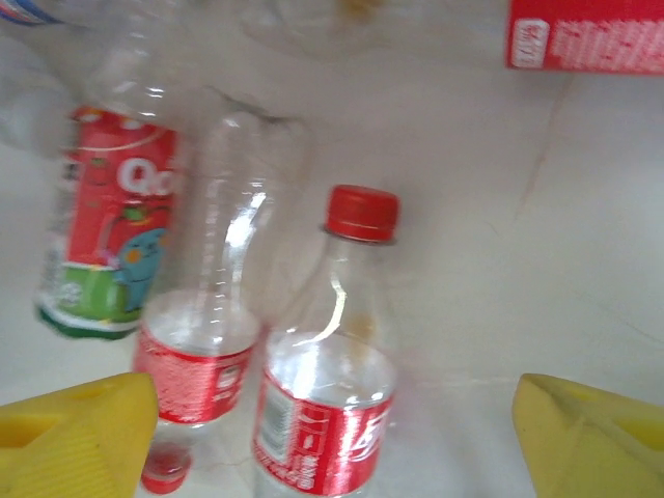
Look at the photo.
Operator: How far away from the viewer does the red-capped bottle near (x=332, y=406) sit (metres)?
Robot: 0.161 m
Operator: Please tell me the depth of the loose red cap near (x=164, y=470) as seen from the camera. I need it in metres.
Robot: 0.250 m
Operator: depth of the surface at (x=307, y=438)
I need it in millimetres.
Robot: 165 mm
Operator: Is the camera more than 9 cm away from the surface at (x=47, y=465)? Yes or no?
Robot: no
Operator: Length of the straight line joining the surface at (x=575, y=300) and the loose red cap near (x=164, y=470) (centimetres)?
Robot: 24.9 cm
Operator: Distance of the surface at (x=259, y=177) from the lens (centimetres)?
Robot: 18.2 cm
